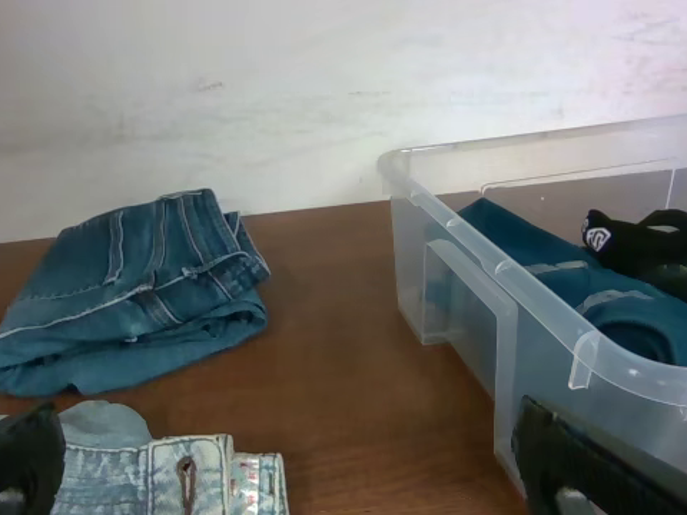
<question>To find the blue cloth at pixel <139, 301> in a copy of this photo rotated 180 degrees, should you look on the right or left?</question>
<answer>Right.</answer>
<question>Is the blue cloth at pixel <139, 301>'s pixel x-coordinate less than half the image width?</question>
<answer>Yes.</answer>
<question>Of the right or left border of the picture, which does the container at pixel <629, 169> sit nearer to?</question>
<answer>Right.</answer>
